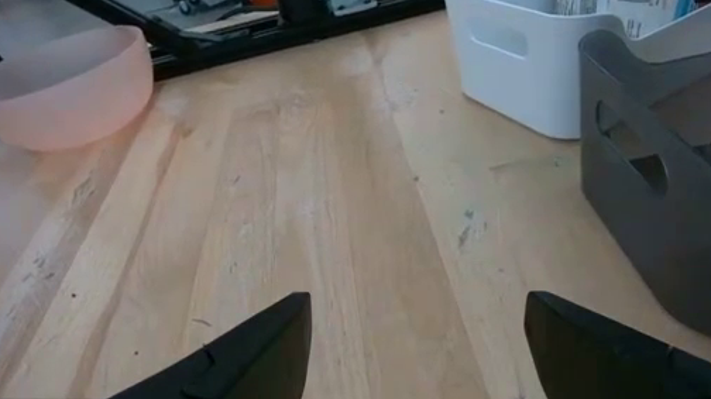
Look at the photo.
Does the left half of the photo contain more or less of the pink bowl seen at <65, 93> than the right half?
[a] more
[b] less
a
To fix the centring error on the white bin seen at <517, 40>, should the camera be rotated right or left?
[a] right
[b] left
a
